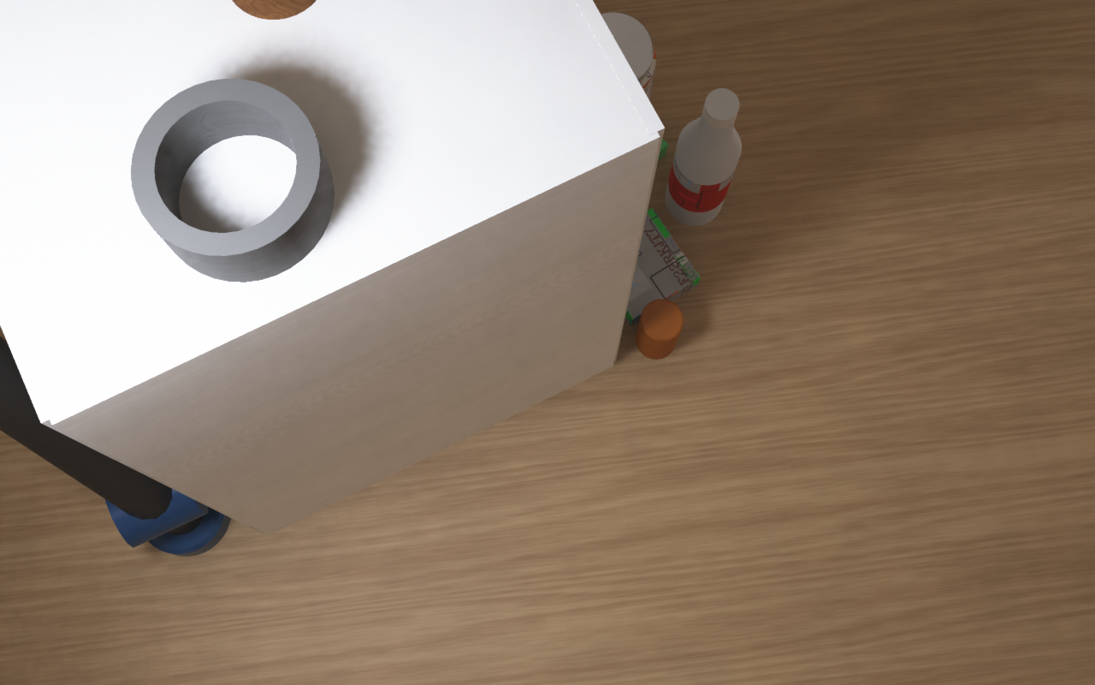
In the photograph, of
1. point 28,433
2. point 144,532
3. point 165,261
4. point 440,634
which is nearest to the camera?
point 165,261

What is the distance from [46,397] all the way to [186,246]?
0.120 m

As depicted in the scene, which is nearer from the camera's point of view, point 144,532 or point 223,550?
point 144,532

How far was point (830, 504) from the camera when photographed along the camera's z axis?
1.283 metres

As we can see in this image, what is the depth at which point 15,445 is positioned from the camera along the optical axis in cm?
129.8

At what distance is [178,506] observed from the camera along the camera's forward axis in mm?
1147

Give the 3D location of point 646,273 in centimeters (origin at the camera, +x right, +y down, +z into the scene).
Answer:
(9.9, -6.9, 131.1)

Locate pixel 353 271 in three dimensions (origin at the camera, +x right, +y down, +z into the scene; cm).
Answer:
(-10.9, -4.0, 73.8)

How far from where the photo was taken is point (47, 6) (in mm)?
779

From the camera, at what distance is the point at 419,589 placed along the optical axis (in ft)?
4.144

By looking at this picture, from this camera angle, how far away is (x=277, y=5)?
29.97 inches

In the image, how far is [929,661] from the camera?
1246mm

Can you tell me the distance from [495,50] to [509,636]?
2.164 ft

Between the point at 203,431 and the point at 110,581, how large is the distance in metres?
0.482

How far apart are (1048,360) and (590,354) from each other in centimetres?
47.4

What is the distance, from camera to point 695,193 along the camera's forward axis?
4.161ft

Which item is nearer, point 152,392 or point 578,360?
point 152,392
